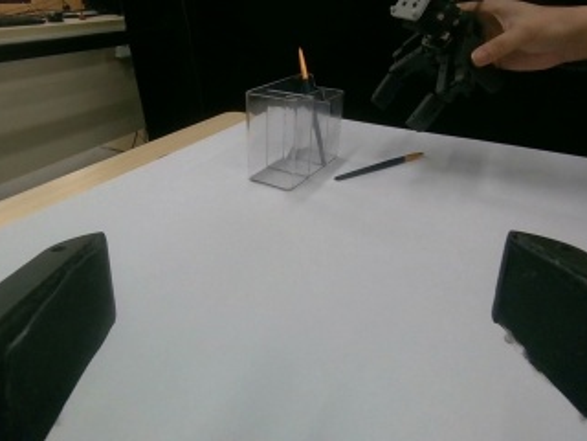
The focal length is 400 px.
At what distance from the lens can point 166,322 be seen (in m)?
0.266

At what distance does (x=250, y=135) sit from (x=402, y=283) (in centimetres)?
22.6

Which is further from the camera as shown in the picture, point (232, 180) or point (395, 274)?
point (232, 180)

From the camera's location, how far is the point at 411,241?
0.365 meters

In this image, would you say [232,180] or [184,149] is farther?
[184,149]

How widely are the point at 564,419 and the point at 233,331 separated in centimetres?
19.1

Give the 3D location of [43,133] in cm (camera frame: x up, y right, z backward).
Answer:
(34.2, -98.0, -148.0)

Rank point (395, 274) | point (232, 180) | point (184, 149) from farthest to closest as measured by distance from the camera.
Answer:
point (184, 149)
point (232, 180)
point (395, 274)

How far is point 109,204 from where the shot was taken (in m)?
0.403

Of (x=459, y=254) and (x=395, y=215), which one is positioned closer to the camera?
(x=459, y=254)

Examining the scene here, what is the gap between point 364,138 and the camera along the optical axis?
1.941 ft

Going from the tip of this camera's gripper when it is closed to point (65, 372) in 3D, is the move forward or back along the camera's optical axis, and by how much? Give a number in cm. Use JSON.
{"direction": "back", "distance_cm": 4.4}

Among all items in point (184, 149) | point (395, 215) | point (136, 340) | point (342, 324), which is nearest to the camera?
point (136, 340)

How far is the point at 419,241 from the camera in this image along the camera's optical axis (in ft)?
1.198

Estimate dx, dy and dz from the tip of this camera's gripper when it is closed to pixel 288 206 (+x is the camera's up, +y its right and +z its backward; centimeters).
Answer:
(2.2, -0.6, -29.8)

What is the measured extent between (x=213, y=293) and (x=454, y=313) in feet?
0.565

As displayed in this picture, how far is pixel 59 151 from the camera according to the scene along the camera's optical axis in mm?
1567

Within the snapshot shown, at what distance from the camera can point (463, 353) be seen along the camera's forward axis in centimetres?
25.7

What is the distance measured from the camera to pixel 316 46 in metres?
1.115

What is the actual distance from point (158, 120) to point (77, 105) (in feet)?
1.404

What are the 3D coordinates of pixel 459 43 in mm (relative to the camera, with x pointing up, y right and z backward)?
(186, 173, -429)

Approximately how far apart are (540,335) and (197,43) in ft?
5.030

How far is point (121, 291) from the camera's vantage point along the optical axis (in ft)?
0.951

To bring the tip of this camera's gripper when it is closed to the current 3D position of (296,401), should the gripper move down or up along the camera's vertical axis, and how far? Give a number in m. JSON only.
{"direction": "down", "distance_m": 0.093}

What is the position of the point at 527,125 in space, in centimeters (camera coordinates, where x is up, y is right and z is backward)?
(20.5, 50.5, -89.9)

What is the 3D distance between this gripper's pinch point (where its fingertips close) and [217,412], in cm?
14.3

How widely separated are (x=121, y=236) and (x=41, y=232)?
0.078m
